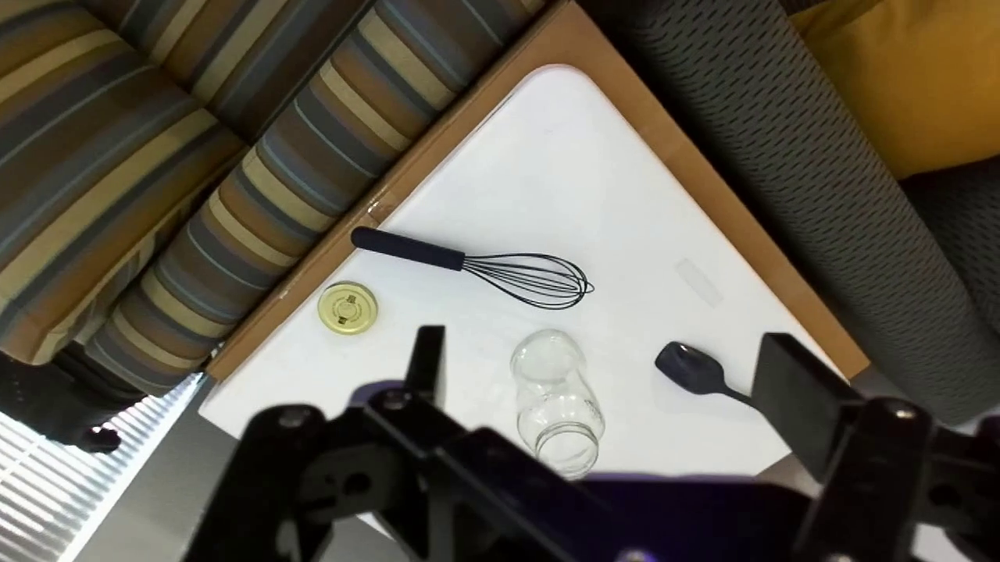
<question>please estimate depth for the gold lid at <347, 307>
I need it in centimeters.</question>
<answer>66.0 cm</answer>
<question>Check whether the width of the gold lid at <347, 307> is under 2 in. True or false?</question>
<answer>False</answer>
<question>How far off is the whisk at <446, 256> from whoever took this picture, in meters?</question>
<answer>0.617 m</answer>
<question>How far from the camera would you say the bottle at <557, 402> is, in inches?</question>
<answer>22.2 in</answer>
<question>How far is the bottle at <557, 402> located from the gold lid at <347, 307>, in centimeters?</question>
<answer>26.7 cm</answer>
